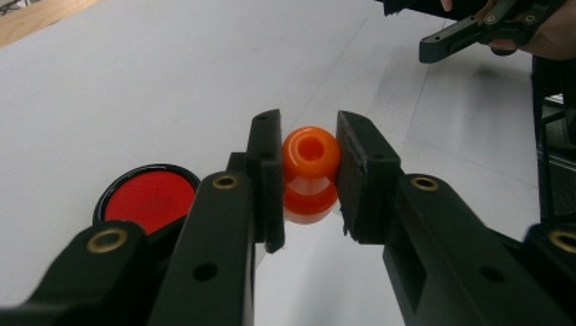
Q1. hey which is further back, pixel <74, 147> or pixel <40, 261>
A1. Pixel <74, 147>.

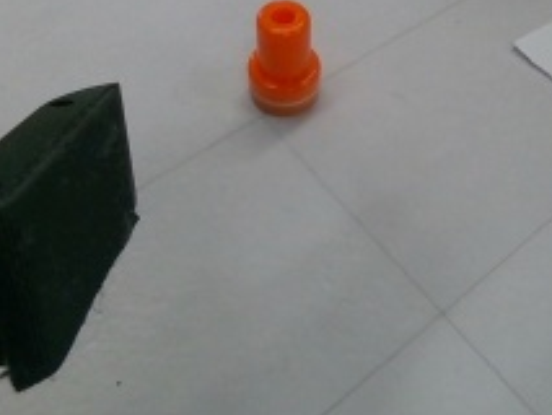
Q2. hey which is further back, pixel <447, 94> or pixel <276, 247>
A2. Pixel <447, 94>.

